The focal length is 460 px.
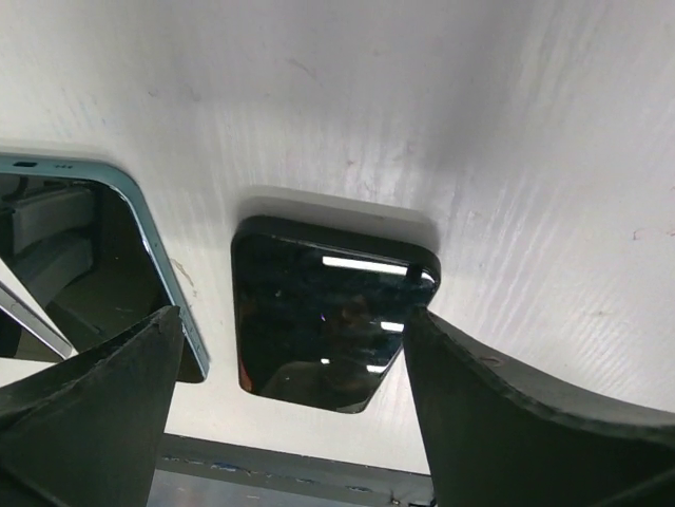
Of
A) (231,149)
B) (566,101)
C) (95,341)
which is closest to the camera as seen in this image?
(566,101)

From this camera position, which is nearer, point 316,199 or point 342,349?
point 316,199

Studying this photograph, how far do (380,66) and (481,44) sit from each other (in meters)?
0.023

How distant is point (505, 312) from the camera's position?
0.181 meters

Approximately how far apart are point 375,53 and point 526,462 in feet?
0.293

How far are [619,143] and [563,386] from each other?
69 mm

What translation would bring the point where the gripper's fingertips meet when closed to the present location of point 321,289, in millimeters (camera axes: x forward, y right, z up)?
(21, 8, 6)

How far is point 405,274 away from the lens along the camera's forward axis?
0.157 meters

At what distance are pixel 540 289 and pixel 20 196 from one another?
0.187 m

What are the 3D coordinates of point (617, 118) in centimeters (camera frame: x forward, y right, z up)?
(11.6, 6.8, 3.3)

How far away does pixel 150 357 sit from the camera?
110 millimetres

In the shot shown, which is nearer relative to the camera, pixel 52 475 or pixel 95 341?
pixel 52 475

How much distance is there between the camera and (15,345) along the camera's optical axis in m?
0.250

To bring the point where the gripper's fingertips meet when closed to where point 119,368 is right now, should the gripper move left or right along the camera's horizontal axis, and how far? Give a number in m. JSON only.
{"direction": "left", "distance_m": 0.031}

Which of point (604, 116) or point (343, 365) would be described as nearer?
point (604, 116)

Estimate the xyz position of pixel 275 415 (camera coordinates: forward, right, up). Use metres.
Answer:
(0.300, -0.042, -0.108)

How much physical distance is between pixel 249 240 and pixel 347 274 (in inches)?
1.43

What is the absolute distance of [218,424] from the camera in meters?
0.329

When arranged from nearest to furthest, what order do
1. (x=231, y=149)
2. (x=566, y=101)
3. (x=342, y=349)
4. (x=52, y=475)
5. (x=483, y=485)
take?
(x=52, y=475) → (x=483, y=485) → (x=566, y=101) → (x=231, y=149) → (x=342, y=349)

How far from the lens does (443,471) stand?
0.364ft

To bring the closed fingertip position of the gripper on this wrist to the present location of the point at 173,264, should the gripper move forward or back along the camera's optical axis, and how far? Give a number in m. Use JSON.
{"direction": "forward", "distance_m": 0.034}

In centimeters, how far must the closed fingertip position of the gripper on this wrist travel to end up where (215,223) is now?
4.3

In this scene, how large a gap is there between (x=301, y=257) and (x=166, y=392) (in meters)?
0.061

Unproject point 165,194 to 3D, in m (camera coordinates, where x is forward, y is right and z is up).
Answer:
(0.152, -0.059, 0.020)

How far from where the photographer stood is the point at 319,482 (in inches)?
16.41

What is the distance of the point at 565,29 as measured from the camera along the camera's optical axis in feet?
0.331

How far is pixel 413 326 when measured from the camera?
13.8cm
